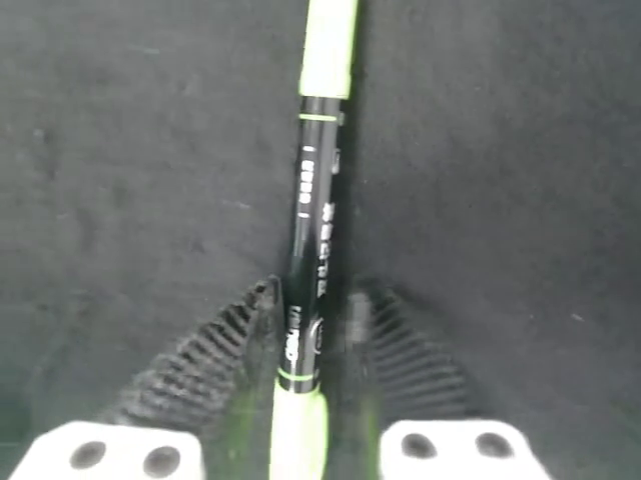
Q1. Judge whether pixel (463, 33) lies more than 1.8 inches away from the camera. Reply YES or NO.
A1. YES

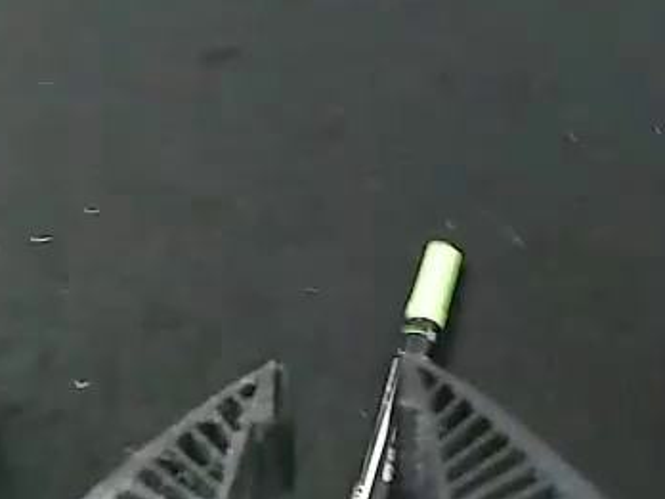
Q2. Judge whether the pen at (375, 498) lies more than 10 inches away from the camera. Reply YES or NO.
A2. NO

